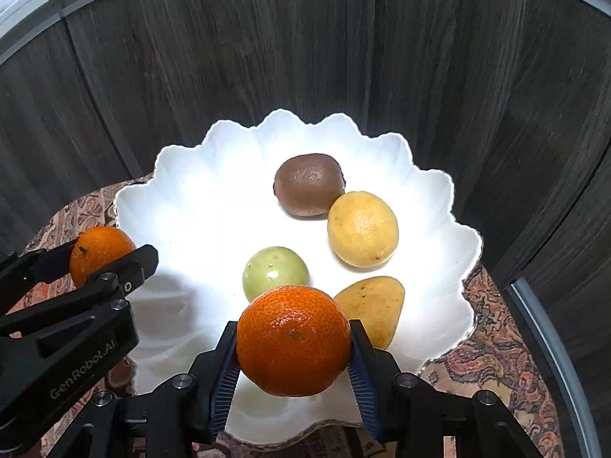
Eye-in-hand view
Q: the kiwi at (308,183), width
Reply in plain English.
A: It measures about 6.1 centimeters.
Q: will need to grip the small yellow fruit at (361,222), how wide is it
Reply in plain English.
A: 5.1 centimeters, roughly.
Q: Which is farther from the spot the photo was taken from, the green fruit at (275,266) or the white scalloped bowl at (209,208)? Reply in plain English.
A: The white scalloped bowl is further.
